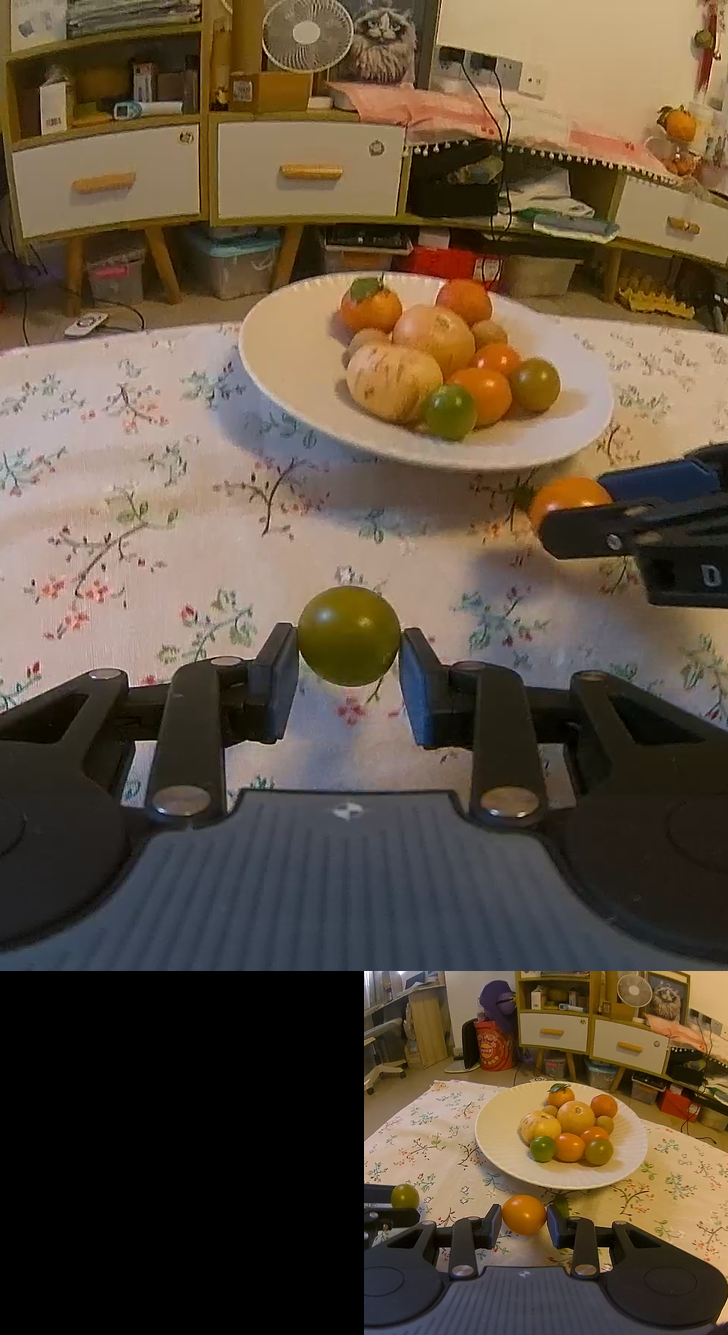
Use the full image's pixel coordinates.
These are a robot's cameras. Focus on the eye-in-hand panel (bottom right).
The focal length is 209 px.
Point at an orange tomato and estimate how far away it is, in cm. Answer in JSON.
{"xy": [524, 1215], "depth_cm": 14.4}
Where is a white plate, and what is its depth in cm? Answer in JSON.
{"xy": [498, 1150], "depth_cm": 21.9}
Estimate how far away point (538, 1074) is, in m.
1.146
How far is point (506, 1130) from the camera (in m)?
0.260
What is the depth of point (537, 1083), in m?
0.311
